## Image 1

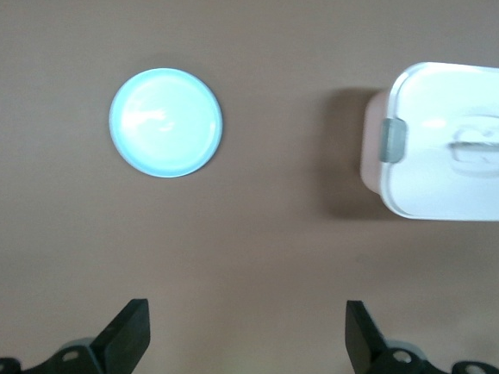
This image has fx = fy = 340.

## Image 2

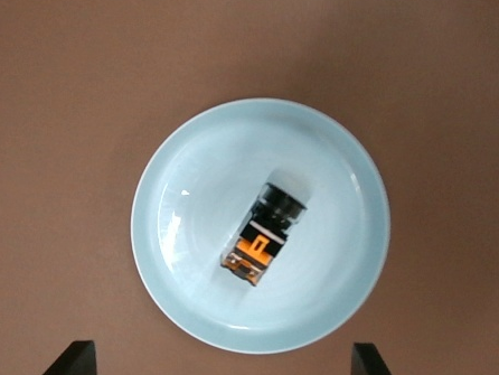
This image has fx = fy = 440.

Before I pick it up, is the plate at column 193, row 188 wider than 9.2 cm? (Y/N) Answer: Y.
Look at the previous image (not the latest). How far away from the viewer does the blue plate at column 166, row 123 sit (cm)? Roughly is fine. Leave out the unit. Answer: 58
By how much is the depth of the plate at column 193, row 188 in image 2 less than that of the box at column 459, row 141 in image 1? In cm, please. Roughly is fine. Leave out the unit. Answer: 20
